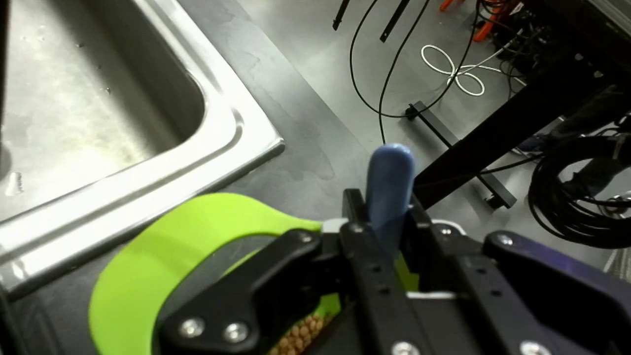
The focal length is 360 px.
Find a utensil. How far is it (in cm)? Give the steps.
Location: (391, 172)
Edge pixels: (365, 194), (410, 202)
Size in pixels = sqrt((410 - 365)^2 + (202 - 194)^2) = 46 px
True size ≈ 1.8 cm
Depth = focal length * true size / size in pixels = 360 * 1.8 / 46 = 14.1 cm
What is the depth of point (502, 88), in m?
2.049
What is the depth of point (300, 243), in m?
0.115
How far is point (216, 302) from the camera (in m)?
0.089
